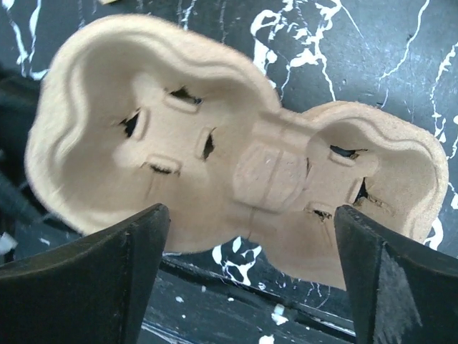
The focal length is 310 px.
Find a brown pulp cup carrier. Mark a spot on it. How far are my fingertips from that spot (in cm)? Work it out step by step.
Where the fingertips would meet: at (249, 212), depth: about 14.9 cm
Brown pulp cup carrier: at (165, 128), depth: about 17.9 cm
Ahead = object depth - fingertip depth = 17.9 - 14.9 = 3.0 cm
Right of the fingertips: about -5.0 cm
Down from the fingertips: about -4.4 cm
Straight-line distance = sqrt(ahead^2 + right^2 + down^2) = sqrt(3.0^2 + (-5.0)^2 + (-4.4)^2) = 7.3 cm
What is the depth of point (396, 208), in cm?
18.0
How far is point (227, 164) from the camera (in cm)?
16.7
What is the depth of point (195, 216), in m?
0.17
